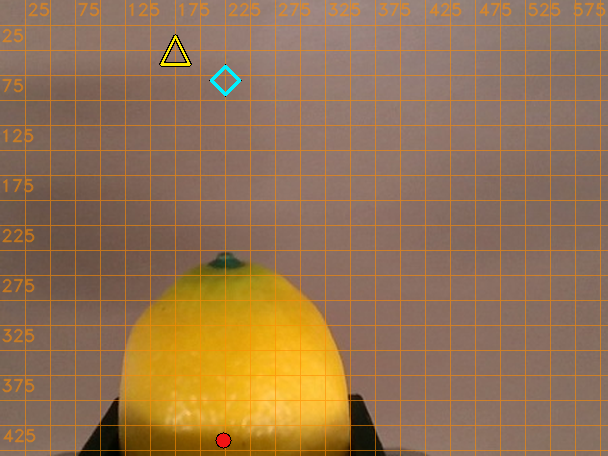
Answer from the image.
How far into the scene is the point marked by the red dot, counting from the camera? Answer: 11.2 cm
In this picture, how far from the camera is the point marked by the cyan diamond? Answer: 33.1 cm
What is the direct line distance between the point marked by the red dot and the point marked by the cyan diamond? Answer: 26.2 cm
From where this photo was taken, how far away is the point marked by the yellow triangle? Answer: 32.0 cm
